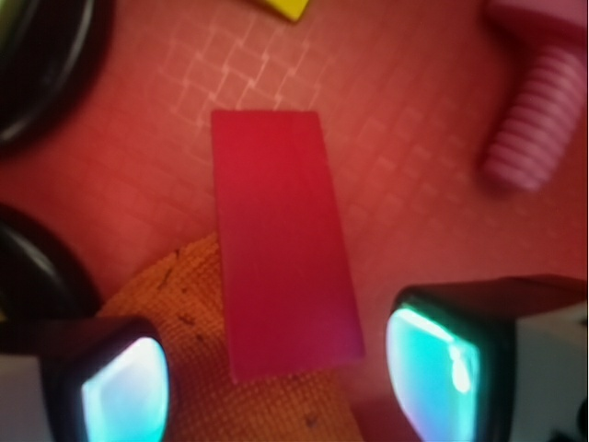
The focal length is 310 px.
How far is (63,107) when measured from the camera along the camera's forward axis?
0.276 feet

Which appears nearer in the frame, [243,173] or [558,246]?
[243,173]

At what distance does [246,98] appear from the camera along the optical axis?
0.087 m

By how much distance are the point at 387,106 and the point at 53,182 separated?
102 millimetres

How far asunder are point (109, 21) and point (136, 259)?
0.070 m

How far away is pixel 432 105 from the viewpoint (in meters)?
0.088

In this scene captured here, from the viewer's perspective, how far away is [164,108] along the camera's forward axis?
0.086 m

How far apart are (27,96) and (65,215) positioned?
0.114 feet

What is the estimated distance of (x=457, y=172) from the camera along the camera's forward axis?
9.2 cm

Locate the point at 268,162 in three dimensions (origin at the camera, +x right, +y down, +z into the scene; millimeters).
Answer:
(-3, -16, 75)

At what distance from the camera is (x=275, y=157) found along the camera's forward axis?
76mm

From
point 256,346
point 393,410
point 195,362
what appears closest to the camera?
point 256,346

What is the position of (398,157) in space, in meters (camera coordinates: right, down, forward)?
(0.036, -0.020, 0.090)

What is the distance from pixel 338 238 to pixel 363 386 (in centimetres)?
6.2

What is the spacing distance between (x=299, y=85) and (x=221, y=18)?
2.9 centimetres

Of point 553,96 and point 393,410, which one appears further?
point 393,410

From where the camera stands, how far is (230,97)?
8.6 centimetres

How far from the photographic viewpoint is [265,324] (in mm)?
63

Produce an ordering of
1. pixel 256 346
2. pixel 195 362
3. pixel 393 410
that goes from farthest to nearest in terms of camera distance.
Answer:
1. pixel 393 410
2. pixel 195 362
3. pixel 256 346

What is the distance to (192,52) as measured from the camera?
84 mm

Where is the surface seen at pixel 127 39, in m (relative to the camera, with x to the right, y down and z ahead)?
(-0.043, -0.053, 0.082)

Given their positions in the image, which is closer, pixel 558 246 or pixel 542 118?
pixel 542 118

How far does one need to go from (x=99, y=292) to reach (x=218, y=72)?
7.6 centimetres
